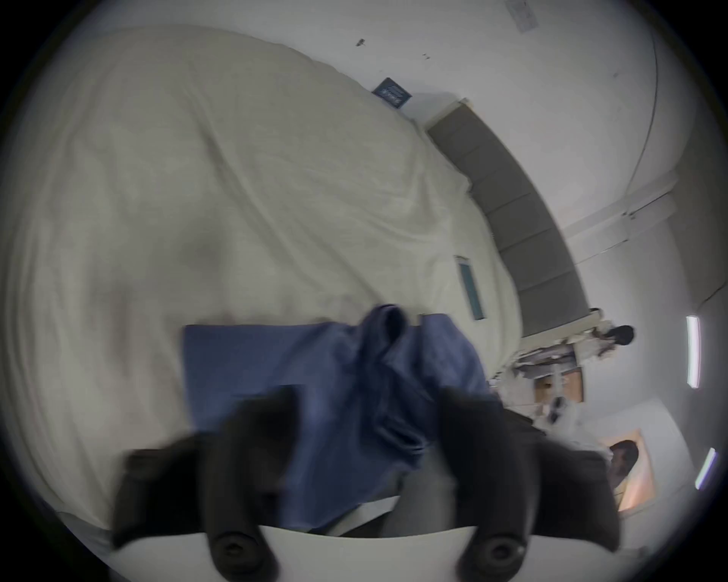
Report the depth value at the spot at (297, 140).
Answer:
0.259 meters.
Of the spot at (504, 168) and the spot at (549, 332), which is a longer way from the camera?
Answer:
The spot at (504, 168).
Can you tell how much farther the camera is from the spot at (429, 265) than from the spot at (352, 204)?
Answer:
0.081 meters.
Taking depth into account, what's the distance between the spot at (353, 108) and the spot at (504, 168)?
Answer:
0.632 meters.
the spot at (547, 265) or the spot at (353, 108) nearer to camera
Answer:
The spot at (353, 108).
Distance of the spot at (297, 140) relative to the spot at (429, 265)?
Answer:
0.301 meters.
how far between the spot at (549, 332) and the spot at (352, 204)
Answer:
0.764 meters.
